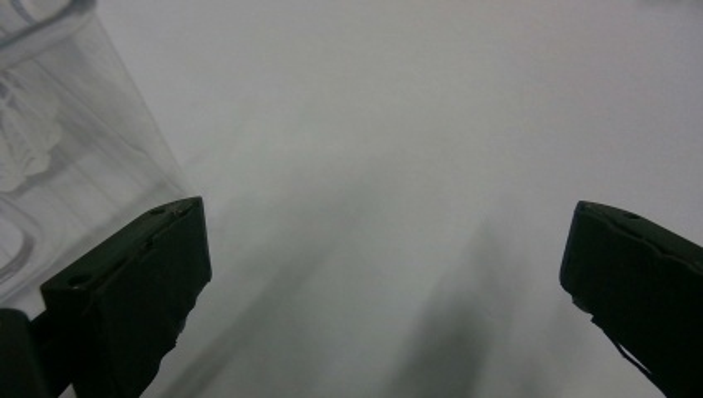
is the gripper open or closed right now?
It's open, with a wide empty gap between the black jaws.

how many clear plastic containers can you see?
Just one

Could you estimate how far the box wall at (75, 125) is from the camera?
Looks like 14.1 cm.

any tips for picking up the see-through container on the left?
Grip it gently and keep it level so the thin plastic doesn't crack and the white item inside doesn't spill.

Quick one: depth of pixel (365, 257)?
It's 12.5 cm away.

